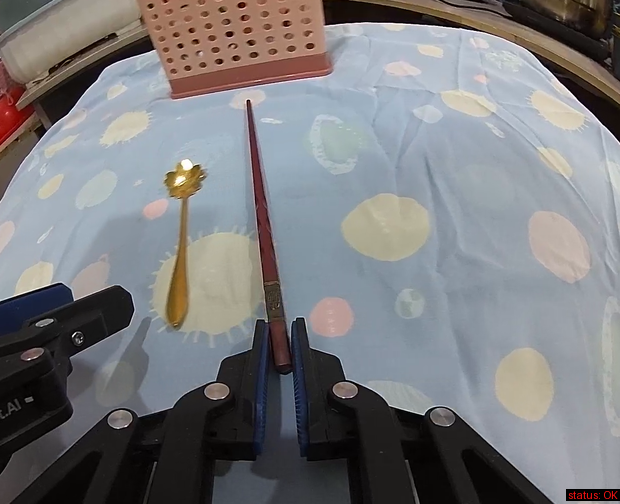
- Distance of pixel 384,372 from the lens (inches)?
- 4.6 inches.
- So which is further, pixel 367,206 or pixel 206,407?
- Pixel 367,206.
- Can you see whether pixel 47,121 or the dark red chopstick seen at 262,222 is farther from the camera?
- Pixel 47,121.
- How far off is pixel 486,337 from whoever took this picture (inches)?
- 4.7 inches.
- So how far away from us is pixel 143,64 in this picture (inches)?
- 15.0 inches.
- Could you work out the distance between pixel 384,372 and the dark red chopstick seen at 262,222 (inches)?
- 3.8 inches.
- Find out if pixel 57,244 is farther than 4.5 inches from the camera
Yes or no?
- Yes.
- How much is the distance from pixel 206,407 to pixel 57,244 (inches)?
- 8.1 inches.
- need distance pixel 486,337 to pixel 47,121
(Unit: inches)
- 33.2 inches.
